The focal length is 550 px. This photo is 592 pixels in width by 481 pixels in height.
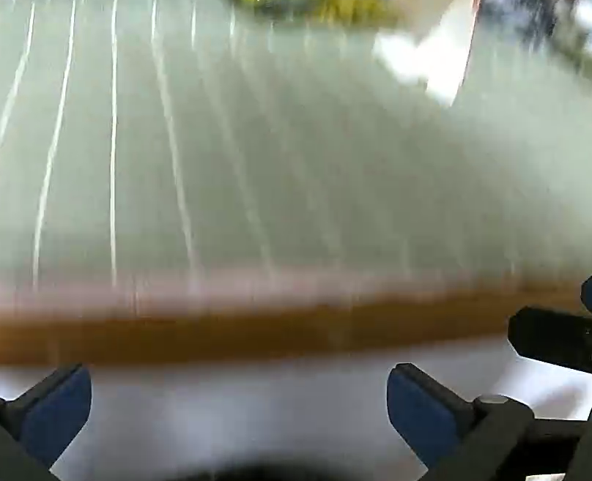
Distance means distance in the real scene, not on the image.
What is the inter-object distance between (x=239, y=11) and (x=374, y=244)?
11.59 inches

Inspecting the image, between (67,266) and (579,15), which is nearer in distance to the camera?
(67,266)

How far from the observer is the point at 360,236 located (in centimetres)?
23.9

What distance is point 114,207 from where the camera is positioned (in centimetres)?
22.3

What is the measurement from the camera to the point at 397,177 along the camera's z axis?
0.942 feet

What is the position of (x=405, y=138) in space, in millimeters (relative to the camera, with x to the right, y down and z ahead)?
(67, -61, 325)

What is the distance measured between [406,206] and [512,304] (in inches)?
2.85

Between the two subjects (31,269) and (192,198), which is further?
(192,198)

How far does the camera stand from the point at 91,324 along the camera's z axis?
19.2 centimetres

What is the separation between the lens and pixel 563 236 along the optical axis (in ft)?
0.93

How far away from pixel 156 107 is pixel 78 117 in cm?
4.5

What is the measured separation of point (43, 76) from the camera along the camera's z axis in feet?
0.98

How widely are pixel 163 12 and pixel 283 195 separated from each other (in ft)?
0.84

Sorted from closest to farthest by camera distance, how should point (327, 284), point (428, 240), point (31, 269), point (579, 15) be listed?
1. point (31, 269)
2. point (327, 284)
3. point (428, 240)
4. point (579, 15)

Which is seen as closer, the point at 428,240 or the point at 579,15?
the point at 428,240

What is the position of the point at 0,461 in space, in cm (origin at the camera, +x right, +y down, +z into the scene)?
(-4.4, 3.4, 6.9)

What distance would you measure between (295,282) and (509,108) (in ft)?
0.95

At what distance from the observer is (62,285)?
0.613 feet

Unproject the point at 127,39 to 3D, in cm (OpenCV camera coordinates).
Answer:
(-11.9, -14.6, 36.2)

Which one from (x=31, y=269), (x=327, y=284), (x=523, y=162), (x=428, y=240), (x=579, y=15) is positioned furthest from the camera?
(x=579, y=15)

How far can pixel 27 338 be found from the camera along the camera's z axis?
18.6 centimetres

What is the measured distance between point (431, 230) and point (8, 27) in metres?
0.33

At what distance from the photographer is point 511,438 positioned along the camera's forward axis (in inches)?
3.27
